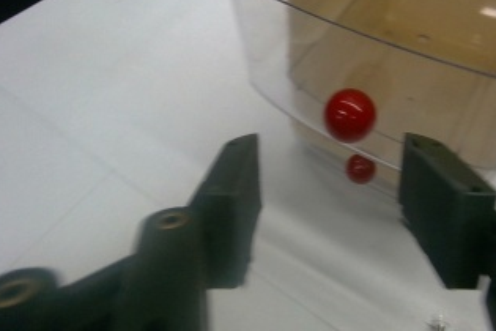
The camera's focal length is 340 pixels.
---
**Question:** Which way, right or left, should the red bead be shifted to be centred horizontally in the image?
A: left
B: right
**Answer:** A: left

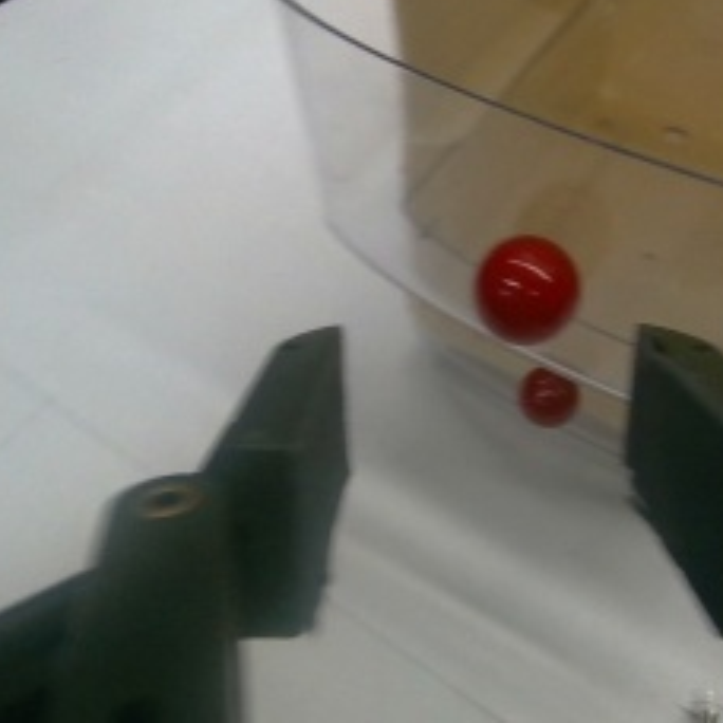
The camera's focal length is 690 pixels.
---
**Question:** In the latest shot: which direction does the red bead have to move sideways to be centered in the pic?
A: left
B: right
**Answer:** A: left

